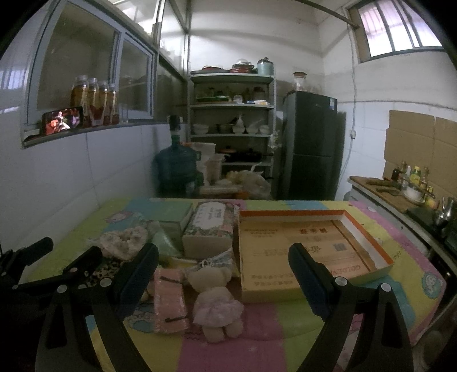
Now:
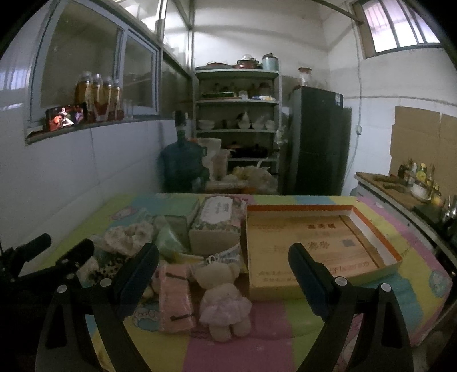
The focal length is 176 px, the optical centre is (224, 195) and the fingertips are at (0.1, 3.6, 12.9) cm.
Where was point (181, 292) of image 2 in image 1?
[175, 295]
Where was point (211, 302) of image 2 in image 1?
[204, 304]
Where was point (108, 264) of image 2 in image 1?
[104, 268]
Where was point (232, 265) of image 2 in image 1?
[224, 269]
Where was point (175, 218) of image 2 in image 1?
[169, 223]
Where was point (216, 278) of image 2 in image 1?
[208, 282]
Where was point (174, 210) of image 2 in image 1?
[167, 215]
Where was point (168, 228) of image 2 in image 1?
[162, 232]
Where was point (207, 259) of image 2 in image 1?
[201, 263]
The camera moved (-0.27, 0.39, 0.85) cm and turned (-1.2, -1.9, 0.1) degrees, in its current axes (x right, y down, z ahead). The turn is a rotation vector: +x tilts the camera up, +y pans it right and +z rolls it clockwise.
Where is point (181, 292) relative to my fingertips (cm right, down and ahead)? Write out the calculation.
Same point in image 1: (175, 295)
Lens distortion: too large to triangulate
Estimated depth ≈ 19.4 cm
Right of the camera ≈ -5.5 cm
Down from the camera ≈ 12.2 cm
From the fingertips = (right, down, depth) - fingertips = (-5.5, 12.2, 19.4) - (0.1, 3.6, 12.9) = (-5.6, 8.6, 6.5) cm
Between the fingers? no
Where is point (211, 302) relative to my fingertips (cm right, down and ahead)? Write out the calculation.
Same point in image 1: (204, 304)
Lens distortion: too large to triangulate
Estimated depth ≈ 18.2 cm
Right of the camera ≈ -1.5 cm
Down from the camera ≈ 12.7 cm
From the fingertips = (right, down, depth) - fingertips = (-1.5, 12.7, 18.2) - (0.1, 3.6, 12.9) = (-1.6, 9.1, 5.3) cm
Between the fingers? no
